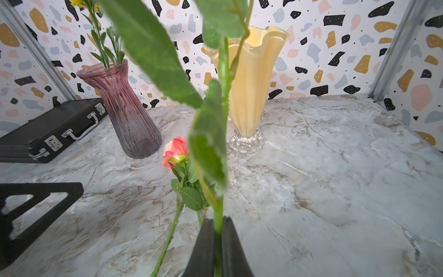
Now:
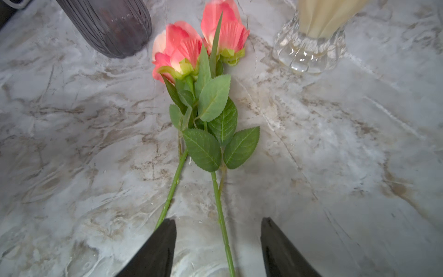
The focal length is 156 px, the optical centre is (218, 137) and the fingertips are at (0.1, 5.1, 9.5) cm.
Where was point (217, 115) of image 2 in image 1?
[199, 177]
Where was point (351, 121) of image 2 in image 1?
[273, 173]
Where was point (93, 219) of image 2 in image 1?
[113, 263]
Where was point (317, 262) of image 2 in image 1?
[266, 257]
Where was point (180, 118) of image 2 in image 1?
[177, 185]
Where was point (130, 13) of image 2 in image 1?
[150, 134]
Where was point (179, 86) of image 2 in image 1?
[178, 166]
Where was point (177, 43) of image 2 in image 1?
[177, 146]
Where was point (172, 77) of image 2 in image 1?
[173, 163]
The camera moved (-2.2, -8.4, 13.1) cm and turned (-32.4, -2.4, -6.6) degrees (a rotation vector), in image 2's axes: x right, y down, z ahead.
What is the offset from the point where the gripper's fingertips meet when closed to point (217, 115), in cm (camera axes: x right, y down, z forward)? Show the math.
Match in image 1: (199, 177)
Lens distortion: small, but non-square pixels can throw off triangulation
Depth by eye: about 16.7 cm
Right of the camera = (x - centre x) * depth / focal length = (217 - 218) * 16.7 / 156 = -0.1 cm
Down from the camera = (y - centre y) * depth / focal length = (115 - 137) * 16.7 / 156 = -2.4 cm
From the fingertips = (right, down, depth) - fingertips = (-0.1, -2.4, 16.7) - (0.1, 5.1, 9.5) = (-0.2, -7.5, 7.2) cm
Between the fingers? no
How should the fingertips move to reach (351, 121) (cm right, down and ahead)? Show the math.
Match in image 1: (273, 173)
Lens distortion: small
Corrected for the turn = (273, 173) rotated by (32.4, 2.4, 6.6) degrees = (282, 89)
Shift in x = 282 - 351 = -69 px
Pixels from centre = 282 - 218 = 64 px
Depth = (focal length * move right - pixels from centre * move ahead) / shift = (156 * (-2.2) - 64 * 13.1) / (-69) = (-343.2 - 838.4) / (-69) = -1181.6 / (-69) = 17.1 cm
Right of the camera = (x - centre x) * depth / focal length = (351 - 218) * 17.1 / 156 = 14.6 cm
Down from the camera = (y - centre y) * depth / focal length = (121 - 137) * 17.1 / 156 = -1.8 cm
From the fingertips = (right, down, depth) - fingertips = (14.6, -1.8, 17.1) - (0.1, 5.1, 9.5) = (14.5, -6.9, 7.6) cm
Between the fingers? no
